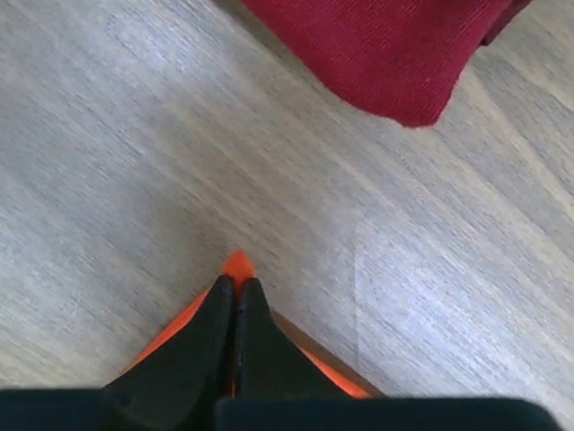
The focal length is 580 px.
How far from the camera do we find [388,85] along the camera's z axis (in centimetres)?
11.0

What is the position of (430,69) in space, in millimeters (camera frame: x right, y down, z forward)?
(26, -27, 108)

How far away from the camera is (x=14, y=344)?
0.532ft

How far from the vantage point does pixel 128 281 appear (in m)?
0.163

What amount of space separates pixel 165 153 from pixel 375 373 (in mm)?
89

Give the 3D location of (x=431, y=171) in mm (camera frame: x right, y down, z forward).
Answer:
(41, -12, 167)

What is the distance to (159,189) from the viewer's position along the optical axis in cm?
16.0

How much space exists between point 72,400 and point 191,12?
0.137 meters

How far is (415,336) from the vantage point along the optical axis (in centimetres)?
17.5

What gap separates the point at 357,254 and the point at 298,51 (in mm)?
71

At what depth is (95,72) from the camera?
0.501 feet

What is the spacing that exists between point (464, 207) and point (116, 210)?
99mm

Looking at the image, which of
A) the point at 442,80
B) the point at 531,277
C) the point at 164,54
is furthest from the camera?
the point at 531,277

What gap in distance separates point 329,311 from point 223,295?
5.0 centimetres

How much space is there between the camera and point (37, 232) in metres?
0.158

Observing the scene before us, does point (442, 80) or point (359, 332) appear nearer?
point (442, 80)

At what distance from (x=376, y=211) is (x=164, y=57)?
7.3cm

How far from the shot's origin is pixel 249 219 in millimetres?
164

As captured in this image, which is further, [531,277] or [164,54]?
[531,277]

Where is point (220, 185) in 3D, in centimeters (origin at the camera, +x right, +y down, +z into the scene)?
(-1.8, -0.8, 16.1)

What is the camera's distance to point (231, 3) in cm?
15.4

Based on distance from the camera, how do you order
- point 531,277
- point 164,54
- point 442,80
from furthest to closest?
point 531,277, point 164,54, point 442,80

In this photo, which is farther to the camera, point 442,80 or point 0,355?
point 0,355
